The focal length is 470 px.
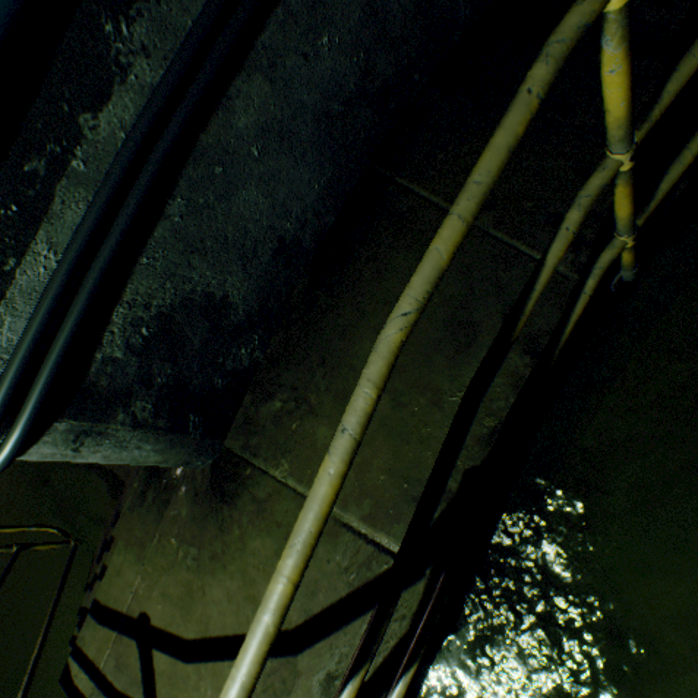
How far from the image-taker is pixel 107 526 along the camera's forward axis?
13.2 feet

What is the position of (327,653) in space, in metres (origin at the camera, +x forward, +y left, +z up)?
(1.99, 0.09, -1.24)

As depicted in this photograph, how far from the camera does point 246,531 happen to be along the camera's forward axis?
7.71 feet

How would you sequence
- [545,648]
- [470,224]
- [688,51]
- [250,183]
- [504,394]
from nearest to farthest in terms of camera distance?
1. [470,224]
2. [688,51]
3. [504,394]
4. [250,183]
5. [545,648]

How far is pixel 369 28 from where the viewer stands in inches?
83.0

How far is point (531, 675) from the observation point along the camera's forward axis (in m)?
2.46

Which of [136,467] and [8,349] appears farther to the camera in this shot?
[136,467]

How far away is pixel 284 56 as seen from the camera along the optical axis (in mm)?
1928

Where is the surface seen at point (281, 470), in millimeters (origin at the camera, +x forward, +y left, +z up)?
(2339, 332, -593)

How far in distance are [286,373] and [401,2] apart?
190cm

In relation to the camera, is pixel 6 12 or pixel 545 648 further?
pixel 545 648

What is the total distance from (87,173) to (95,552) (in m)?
3.58

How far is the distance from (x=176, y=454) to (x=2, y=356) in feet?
3.18

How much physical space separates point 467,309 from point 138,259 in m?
1.39

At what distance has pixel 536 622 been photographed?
2501mm

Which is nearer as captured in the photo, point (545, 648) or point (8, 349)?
point (8, 349)

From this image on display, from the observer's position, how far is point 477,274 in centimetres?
207

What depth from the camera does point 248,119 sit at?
1.94 m

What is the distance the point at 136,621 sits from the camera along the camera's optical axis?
8.41ft

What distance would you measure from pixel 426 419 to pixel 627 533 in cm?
128

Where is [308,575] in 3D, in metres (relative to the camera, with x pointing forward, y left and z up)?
(2.12, 0.18, -1.00)

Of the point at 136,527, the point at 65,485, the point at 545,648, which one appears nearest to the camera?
the point at 545,648

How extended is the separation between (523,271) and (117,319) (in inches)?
66.2
